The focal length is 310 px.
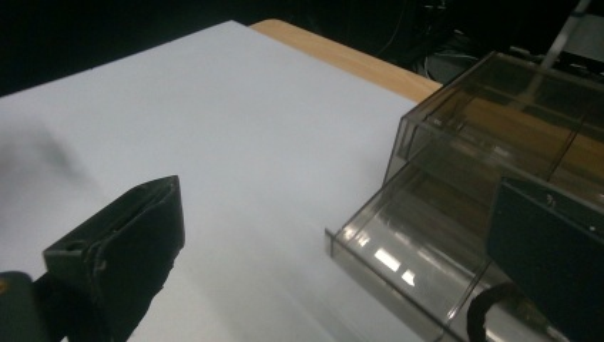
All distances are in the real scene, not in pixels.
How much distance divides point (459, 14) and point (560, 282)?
1809 millimetres

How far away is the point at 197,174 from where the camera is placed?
11.78 inches

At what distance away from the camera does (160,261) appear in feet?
0.25

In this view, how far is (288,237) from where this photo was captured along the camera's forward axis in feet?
0.82

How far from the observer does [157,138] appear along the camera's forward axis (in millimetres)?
336

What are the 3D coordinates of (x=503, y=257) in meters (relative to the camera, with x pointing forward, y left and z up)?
(0.083, -0.054, -0.023)

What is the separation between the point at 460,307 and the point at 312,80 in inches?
12.29

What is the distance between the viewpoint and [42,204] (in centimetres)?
27.5

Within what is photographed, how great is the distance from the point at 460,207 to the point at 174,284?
0.21 meters

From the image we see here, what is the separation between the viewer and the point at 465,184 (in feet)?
0.61

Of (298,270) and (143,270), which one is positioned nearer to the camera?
(143,270)

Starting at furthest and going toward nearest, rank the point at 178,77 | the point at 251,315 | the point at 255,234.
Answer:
the point at 178,77, the point at 255,234, the point at 251,315

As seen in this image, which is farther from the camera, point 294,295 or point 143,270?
point 294,295

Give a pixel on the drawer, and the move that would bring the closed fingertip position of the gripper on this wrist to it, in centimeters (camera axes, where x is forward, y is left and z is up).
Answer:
(406, 250), offset (12.9, -7.3, -5.5)

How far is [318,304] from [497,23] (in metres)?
1.78

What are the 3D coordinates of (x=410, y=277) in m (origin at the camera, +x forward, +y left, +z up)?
(0.226, -0.080, -0.078)

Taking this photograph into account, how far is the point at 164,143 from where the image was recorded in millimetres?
331

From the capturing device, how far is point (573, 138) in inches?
8.46
